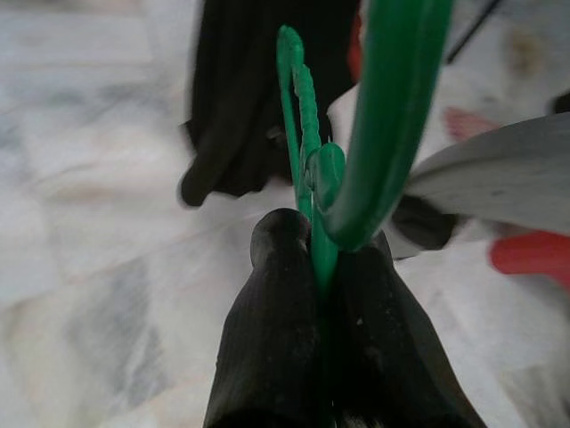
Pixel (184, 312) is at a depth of 66.3cm.
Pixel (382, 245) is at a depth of 7.4cm.
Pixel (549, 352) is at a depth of 86.8cm.
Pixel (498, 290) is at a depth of 86.6cm.
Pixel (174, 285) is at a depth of 66.4cm.
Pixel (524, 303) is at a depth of 87.7cm.
